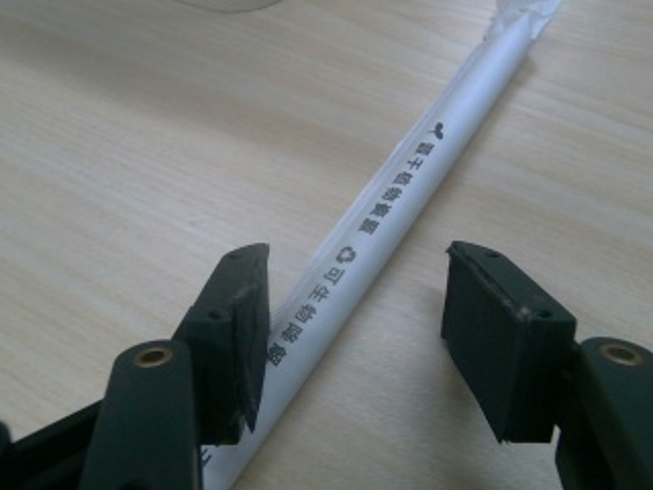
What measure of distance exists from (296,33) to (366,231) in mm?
94

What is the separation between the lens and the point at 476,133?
0.141 metres

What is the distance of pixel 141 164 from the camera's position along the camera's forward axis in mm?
141

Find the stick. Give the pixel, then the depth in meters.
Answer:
(396,194), 0.120 meters

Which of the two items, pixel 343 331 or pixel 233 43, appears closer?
pixel 343 331

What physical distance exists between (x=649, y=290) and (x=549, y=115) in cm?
6.1

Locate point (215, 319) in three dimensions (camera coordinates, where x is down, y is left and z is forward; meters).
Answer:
(0.011, 0.017, 0.067)

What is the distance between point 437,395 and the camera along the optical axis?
10.6cm

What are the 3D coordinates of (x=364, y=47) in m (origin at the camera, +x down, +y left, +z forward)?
(-0.071, -0.014, 0.161)

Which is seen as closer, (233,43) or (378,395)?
(378,395)

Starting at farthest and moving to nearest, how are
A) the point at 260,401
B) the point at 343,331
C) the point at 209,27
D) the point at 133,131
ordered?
the point at 209,27 > the point at 133,131 > the point at 343,331 > the point at 260,401

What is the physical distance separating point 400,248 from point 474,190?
0.029 meters

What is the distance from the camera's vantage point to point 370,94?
0.150 metres

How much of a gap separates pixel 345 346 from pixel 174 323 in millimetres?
46

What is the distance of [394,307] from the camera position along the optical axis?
0.381 feet

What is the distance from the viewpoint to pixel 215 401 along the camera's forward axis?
0.069 meters

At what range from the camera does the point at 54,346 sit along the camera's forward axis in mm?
115

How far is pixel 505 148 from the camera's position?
13.8 centimetres
